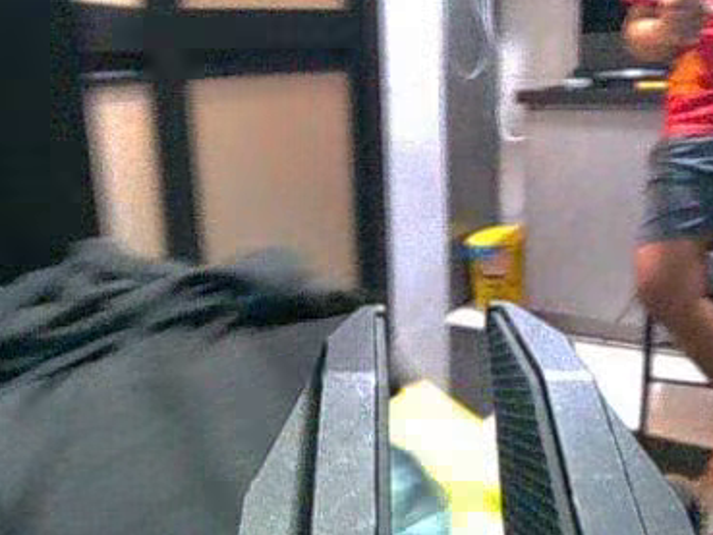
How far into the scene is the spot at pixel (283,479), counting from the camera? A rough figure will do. about 8 cm
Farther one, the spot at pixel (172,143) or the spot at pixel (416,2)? the spot at pixel (416,2)
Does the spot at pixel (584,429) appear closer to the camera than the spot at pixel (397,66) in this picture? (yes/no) yes
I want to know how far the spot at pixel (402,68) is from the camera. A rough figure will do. about 121 cm
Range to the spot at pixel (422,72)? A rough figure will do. about 126 cm
